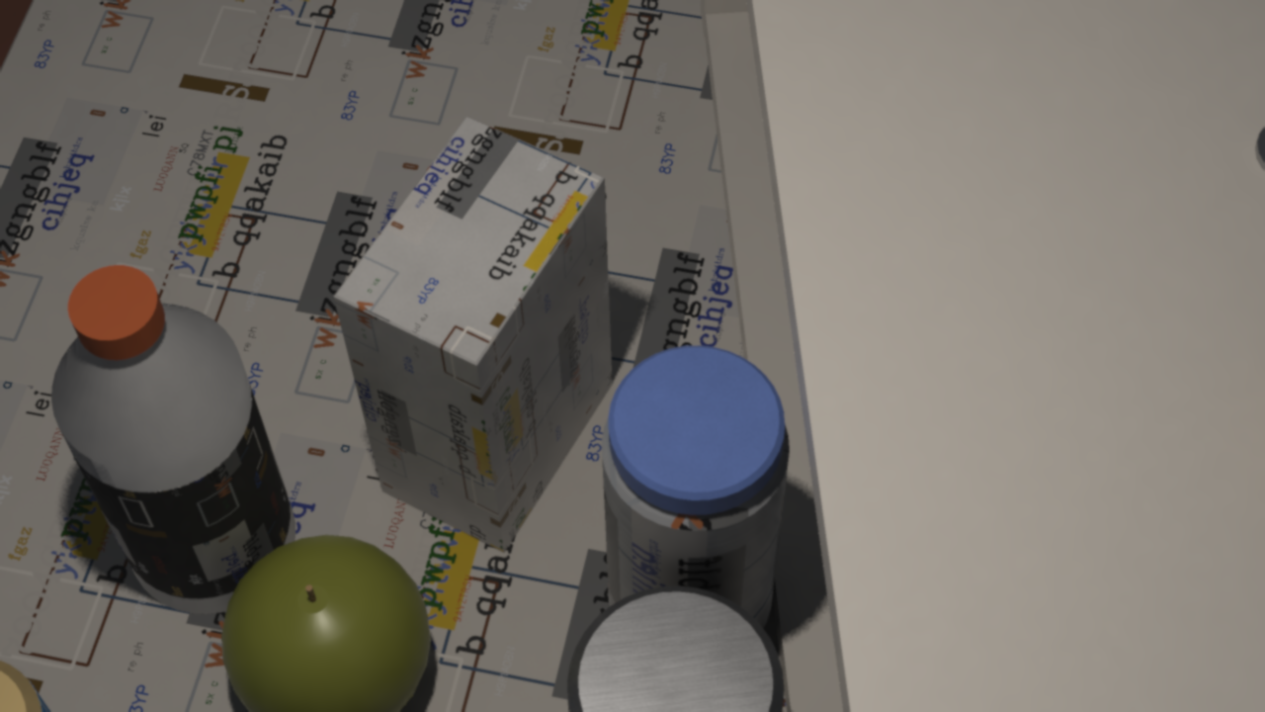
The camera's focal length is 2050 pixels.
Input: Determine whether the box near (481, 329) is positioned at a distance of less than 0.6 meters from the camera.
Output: No
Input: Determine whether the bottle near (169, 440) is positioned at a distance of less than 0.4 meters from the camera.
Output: No
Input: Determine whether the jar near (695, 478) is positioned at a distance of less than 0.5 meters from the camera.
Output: No
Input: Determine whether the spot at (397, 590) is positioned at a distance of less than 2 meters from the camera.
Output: Yes
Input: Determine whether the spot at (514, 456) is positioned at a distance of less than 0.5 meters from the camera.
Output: No
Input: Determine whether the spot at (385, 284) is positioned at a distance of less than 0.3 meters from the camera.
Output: No
